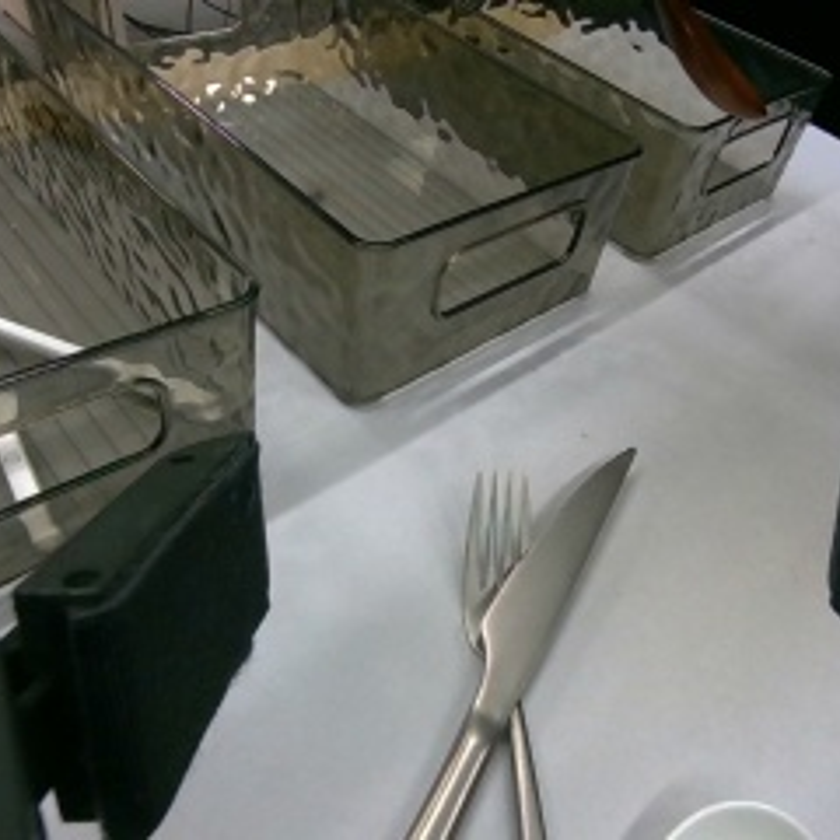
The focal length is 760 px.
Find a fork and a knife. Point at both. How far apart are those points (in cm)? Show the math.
Fork: pixel (498, 537), depth ≈ 26.7 cm
Knife: pixel (523, 614), depth ≈ 24.1 cm
Offset in the image plane ≈ 2.2 cm
Depth offset = 26.7 − 24.1 = 2.6 cm
Total distance = √(offset in the image plane² + depth offset²) = √(2.2² + 2.6²) = 3.4 cm
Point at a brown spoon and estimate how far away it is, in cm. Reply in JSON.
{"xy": [715, 71], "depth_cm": 27.5}
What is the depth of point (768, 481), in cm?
31.3
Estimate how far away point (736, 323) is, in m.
0.384
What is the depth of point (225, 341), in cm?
21.7
